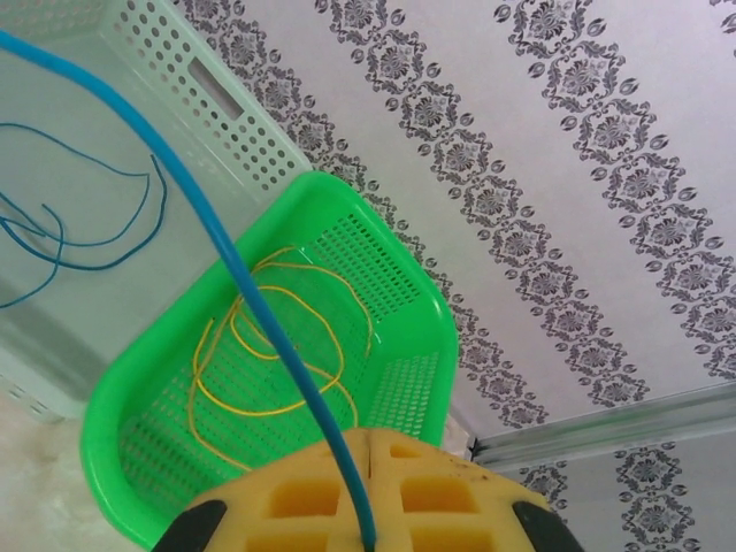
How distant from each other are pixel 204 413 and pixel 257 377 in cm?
6.3

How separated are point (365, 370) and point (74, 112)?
38.6 centimetres

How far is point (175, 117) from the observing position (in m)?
0.48

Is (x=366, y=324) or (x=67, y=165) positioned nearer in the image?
(x=67, y=165)

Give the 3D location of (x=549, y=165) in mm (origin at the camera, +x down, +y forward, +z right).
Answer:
(-118, 459, 184)

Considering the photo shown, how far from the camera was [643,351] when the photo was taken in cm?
52.7

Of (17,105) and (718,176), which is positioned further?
(718,176)

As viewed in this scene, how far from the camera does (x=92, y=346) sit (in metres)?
0.33

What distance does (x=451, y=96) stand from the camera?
17.97 inches

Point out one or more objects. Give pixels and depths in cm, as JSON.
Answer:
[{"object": "green basket", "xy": [404, 312], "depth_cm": 55.4}]

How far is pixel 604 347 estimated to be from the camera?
0.54m

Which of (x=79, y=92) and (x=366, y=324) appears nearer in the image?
(x=79, y=92)

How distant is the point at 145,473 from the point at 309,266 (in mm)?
271

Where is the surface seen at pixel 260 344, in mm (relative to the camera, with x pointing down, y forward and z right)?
(61, 437, -104)

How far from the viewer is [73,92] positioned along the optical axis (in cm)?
40.3

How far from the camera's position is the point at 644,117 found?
1.340 feet

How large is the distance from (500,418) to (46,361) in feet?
1.85

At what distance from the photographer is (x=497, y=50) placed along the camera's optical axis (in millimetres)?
421
